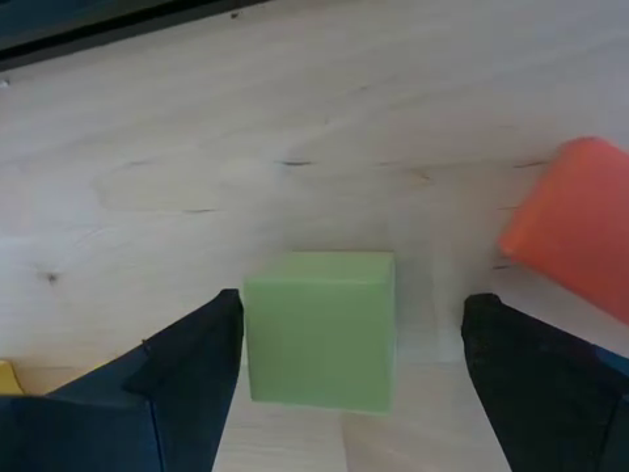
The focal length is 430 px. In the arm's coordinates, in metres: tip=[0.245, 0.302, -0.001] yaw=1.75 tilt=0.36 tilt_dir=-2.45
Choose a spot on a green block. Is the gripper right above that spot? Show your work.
Green block: at (320, 296)
Spot straight below the gripper: (346, 313)
Error right in the picture ~ -0.003 m
Error up in the picture ~ 0.008 m
Picture right, in the arm's axes = (cos(yaw), sin(yaw)) = (cos(1.75), sin(1.75)) = (-0.178, 0.984)
Picture up, in the arm's axes = (-sin(yaw), cos(yaw)) = (-0.984, -0.178)
Move = error right * picture right + error up * picture up = -0.003 * (-0.178, 0.984) + 0.008 * (-0.984, -0.178) = (-0.007, -0.004) m
Target = tip + move = (0.245, 0.302) + (-0.007, -0.004) = (0.238, 0.298) m
Length of the move = sqrt((-0.007)**2 + (-0.004)**2) = 0.008 m
Lined up (within 0.02 m)? 0.008 < 0.02, so yes
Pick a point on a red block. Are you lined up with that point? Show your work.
Red block: at (616, 228)
Spot straight below the gripper: (346, 313)
Error right in the picture ~ 0.058 m
Error up in the picture ~ 0.022 m
Picture right, in the arm's axes = (cos(yaw), sin(yaw)) = (cos(1.75), sin(1.75)) = (-0.178, 0.984)
Picture up, in the arm's axes = (-sin(yaw), cos(yaw)) = (-0.984, -0.178)
Move = error right * picture right + error up * picture up = 0.058 * (-0.178, 0.984) + 0.022 * (-0.984, -0.178) = (-0.032, 0.053) m
Target = tip + move = (0.245, 0.302) + (-0.032, 0.053) = (0.213, 0.355) m
Length of the move = sqrt((-0.032)**2 + 0.053**2) = 0.062 m
Lined up (within 0.02 m)? 0.062 >= 0.02, so no
